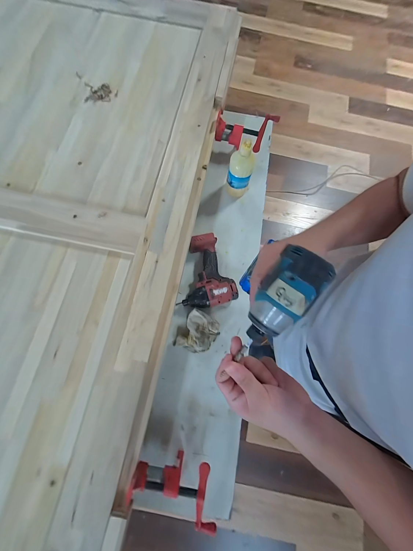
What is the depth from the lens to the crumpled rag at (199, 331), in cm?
55.0
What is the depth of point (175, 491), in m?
0.40
